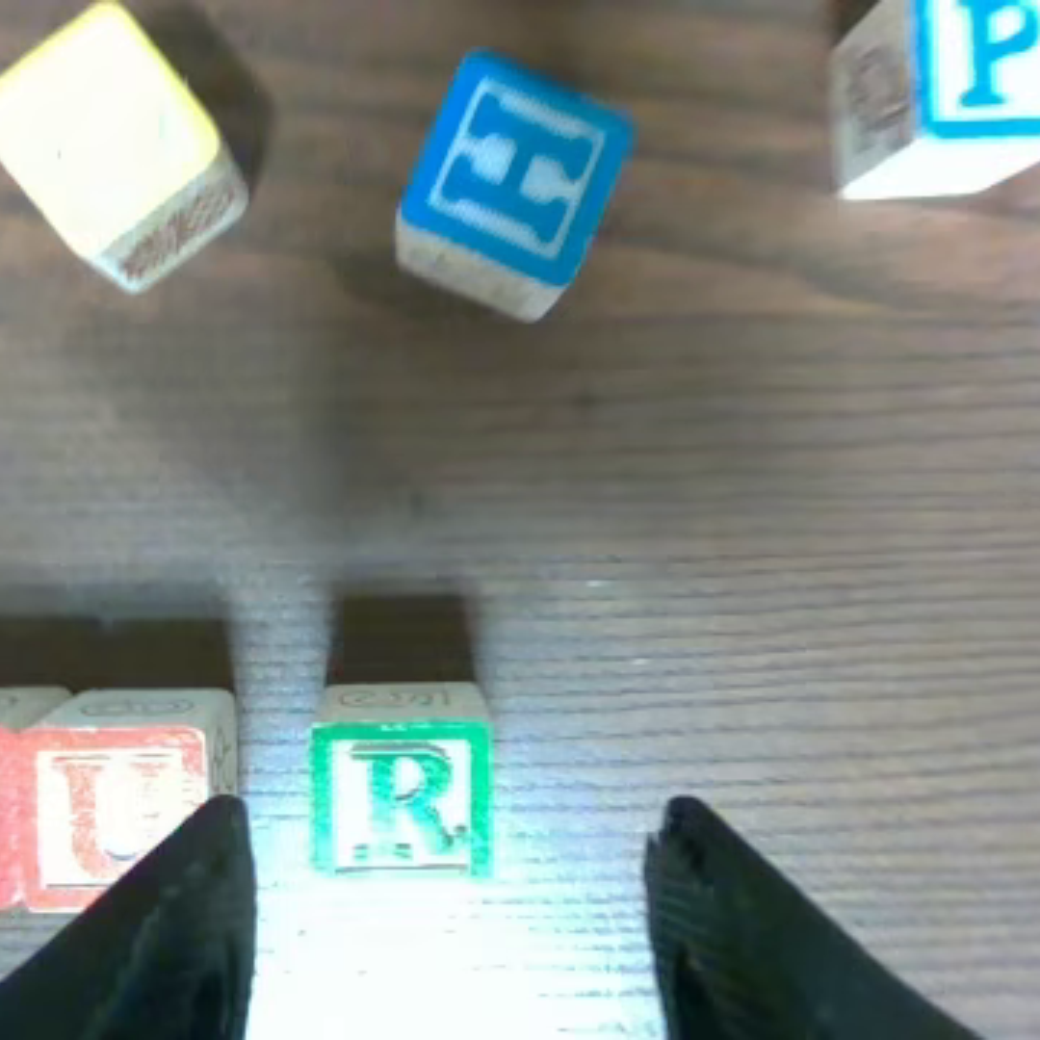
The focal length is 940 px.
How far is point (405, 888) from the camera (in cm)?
18.4
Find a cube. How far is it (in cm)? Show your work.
Position in the image: (93, 119)
Opposite edges: (42, 206), (188, 93)
Size in the image = √((188 − 42)² + (206 − 93)²) = 185 px
Actual size ≈ 2.9 cm
Depth = focal length × actual size / size in the image = 940 × 2.9 / 185 = 14.7 cm
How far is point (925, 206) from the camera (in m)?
0.185
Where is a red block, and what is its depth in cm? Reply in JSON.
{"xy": [131, 752], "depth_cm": 15.1}
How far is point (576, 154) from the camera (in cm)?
15.1
